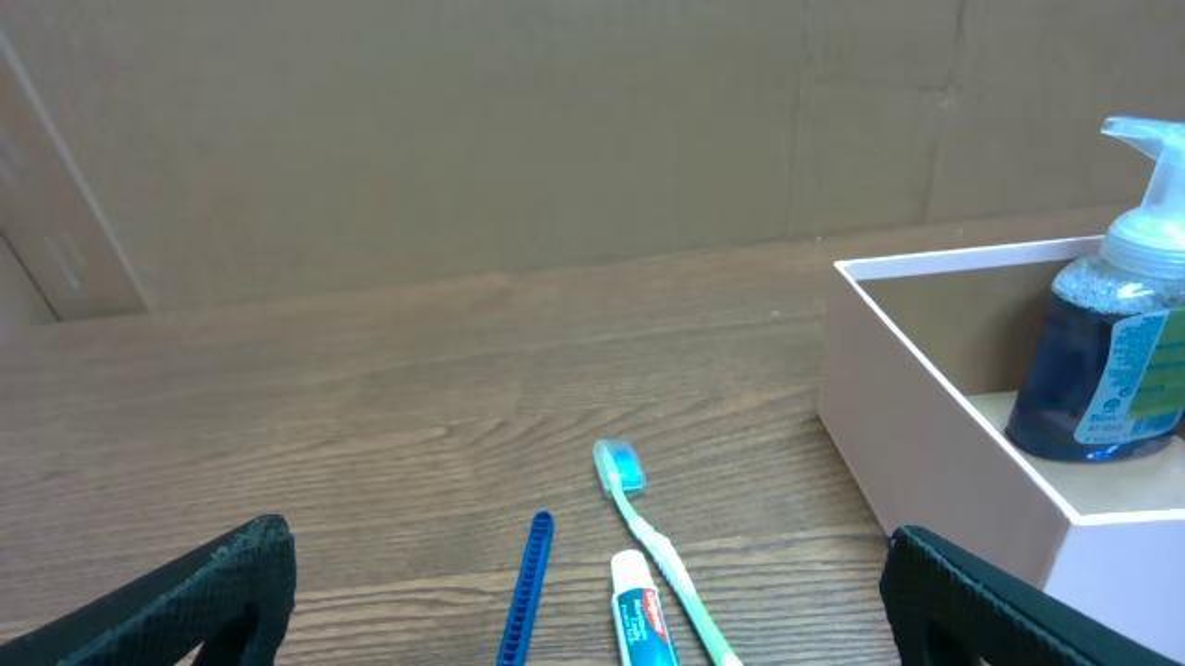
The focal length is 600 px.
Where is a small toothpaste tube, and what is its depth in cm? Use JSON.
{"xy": [643, 637], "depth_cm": 23.6}
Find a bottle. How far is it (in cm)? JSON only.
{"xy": [1100, 398], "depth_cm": 29.5}
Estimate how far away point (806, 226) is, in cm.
61.4
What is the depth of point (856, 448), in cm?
31.8
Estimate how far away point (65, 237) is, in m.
0.563
